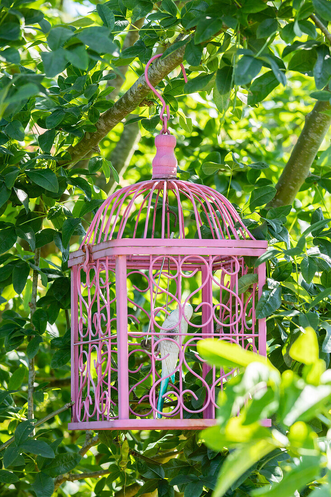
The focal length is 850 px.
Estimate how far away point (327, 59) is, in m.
1.153
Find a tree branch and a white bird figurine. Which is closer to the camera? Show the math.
Tree branch: pixel (126, 104), depth ≈ 148.6 cm
White bird figurine: pixel (171, 349), depth ≈ 124.5 cm
Depths: 124.5 < 148.6
Closer: white bird figurine
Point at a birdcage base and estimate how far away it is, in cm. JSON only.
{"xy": [149, 424], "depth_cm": 114.8}
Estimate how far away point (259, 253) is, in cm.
122.5
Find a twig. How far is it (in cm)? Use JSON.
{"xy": [31, 313], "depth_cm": 152.6}
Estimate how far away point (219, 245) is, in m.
1.185
